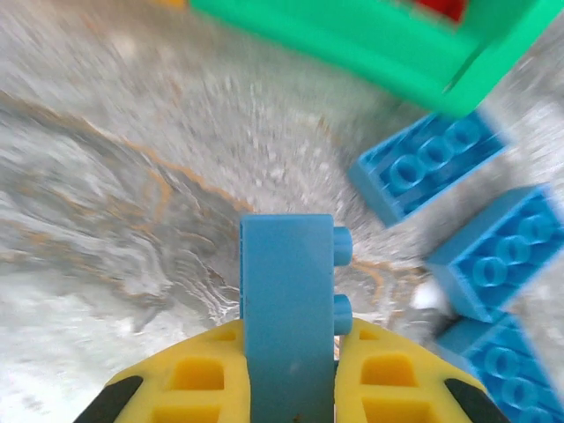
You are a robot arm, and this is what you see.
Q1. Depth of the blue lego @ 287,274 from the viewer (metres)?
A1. 0.066 m

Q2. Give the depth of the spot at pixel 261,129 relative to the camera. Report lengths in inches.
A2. 6.1 in

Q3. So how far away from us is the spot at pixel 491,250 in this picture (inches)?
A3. 6.0 in

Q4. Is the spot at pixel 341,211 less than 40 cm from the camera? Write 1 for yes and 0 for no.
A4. 1

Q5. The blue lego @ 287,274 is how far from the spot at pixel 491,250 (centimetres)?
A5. 12.6 cm

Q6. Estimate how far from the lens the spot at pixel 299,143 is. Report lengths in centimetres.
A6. 15.8 cm

